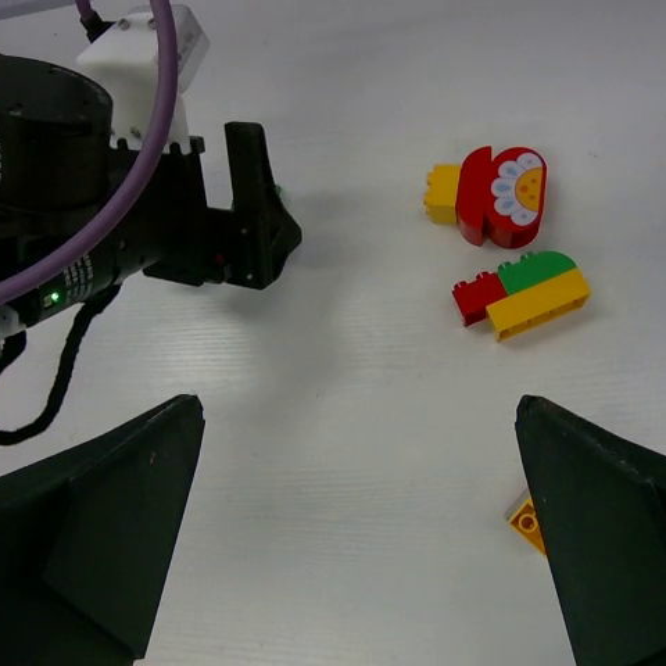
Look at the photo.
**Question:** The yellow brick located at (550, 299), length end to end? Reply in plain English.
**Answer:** The maximum extent of the yellow brick located at (550, 299) is roughly 6.2 centimeters.

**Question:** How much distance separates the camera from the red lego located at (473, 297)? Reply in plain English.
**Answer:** From where the picture was taken, the red lego located at (473, 297) is about 35.7 centimeters away.

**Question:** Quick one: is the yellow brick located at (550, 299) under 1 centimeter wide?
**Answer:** No.

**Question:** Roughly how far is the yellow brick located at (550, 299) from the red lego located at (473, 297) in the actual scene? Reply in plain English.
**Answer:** The 3D distance between the yellow brick located at (550, 299) and the red lego located at (473, 297) comes to 4.8 centimeters.

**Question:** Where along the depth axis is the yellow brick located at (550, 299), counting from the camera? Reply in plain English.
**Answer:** In this image, the depth of the yellow brick located at (550, 299) is roughly 34.6 centimeters.

